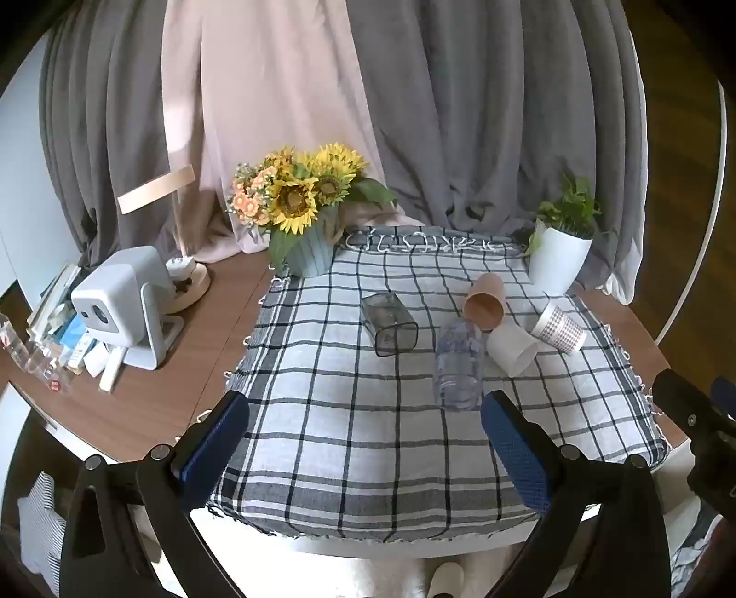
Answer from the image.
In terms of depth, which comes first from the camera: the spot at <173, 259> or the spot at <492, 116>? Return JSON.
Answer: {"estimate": "spot at <492, 116>"}
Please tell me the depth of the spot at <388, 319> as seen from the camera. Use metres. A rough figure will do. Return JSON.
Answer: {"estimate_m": 0.40}
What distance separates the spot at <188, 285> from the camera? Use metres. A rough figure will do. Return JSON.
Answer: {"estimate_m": 0.54}
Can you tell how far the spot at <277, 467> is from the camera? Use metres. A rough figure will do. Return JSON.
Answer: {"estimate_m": 0.29}
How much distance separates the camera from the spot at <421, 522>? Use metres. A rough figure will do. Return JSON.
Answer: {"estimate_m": 0.24}
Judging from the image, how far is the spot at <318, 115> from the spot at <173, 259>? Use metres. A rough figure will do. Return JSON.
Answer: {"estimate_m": 0.47}
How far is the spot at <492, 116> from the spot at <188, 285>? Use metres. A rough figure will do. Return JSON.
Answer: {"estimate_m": 0.76}
